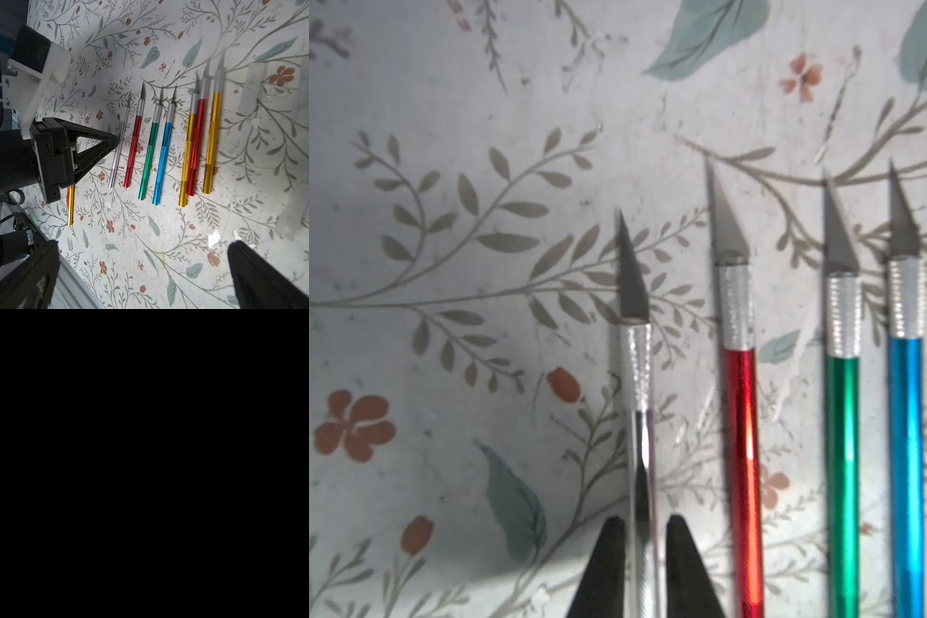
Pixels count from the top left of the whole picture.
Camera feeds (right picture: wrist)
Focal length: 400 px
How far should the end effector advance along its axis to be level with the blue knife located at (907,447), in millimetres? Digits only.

22

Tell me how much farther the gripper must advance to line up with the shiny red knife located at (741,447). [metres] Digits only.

0.015

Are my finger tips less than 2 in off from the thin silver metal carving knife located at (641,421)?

yes

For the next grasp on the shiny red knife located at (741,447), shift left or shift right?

right

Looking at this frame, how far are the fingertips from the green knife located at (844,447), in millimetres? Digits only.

58

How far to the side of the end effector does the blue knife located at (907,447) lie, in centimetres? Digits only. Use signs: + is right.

7.5

